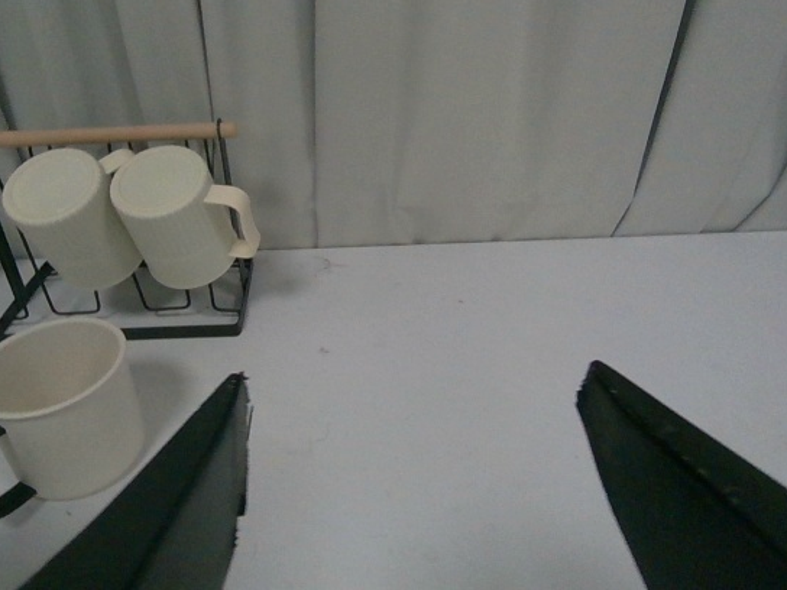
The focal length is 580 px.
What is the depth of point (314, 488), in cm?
38.7
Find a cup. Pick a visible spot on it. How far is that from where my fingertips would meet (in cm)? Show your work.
Where the fingertips would meet: at (387, 379), depth: about 10.0 cm
Cup: at (54, 388), depth: about 41.9 cm
Ahead = object depth - fingertip depth = 41.9 - 10.0 = 31.9 cm
Right of the fingertips: about -21.9 cm
Down from the fingertips: about 7.9 cm
Distance = sqrt(ahead^2 + right^2 + down^2) = sqrt(31.9^2 + (-21.9)^2 + 7.9^2) = 39.5 cm
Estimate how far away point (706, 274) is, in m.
0.600
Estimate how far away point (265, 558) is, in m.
0.345
